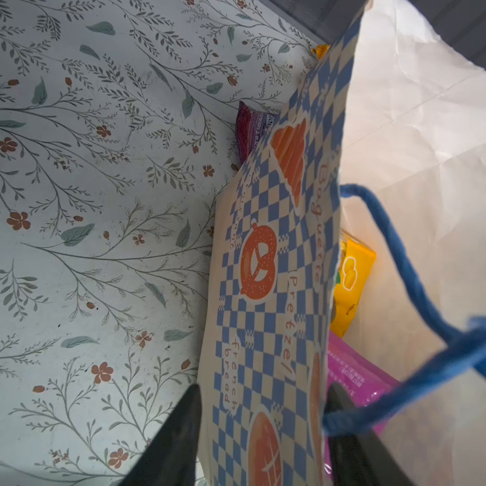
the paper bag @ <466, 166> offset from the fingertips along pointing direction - 15 cm
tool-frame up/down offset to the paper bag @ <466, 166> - up 4 cm
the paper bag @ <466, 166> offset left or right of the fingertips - right 16 cm
